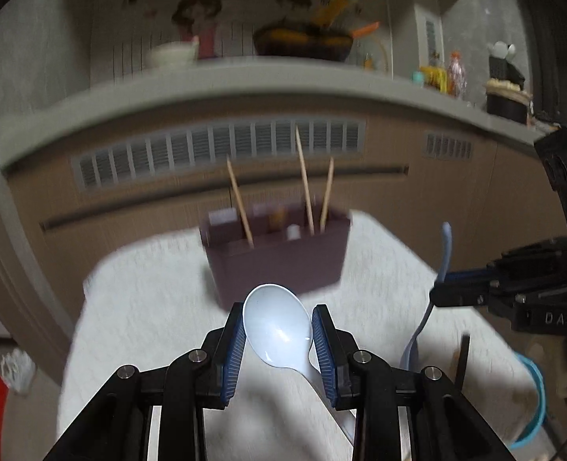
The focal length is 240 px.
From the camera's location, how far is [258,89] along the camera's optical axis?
1.170 feet

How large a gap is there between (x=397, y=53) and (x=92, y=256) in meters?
1.429

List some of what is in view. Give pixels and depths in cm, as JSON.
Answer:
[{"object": "soup spoon", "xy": [278, 326], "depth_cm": 11.5}]

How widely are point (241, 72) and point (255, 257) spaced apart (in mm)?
297

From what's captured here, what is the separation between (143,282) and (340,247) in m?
0.315

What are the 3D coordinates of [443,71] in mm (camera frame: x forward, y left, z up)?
(695, -676, 688)

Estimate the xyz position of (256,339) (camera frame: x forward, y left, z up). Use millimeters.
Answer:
(114, 13, -55)

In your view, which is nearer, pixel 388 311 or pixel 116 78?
pixel 388 311

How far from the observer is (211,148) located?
0.398 meters

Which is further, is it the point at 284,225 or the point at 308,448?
the point at 284,225

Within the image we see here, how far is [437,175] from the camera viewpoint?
0.591 meters

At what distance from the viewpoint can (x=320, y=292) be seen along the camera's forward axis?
13.28 inches

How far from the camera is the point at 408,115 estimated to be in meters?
0.482

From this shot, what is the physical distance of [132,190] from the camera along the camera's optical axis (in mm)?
379

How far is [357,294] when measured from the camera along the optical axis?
331 millimetres

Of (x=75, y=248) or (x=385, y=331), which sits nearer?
(x=385, y=331)

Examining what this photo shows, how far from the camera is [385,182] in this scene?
0.546 metres

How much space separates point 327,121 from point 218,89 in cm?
21.8
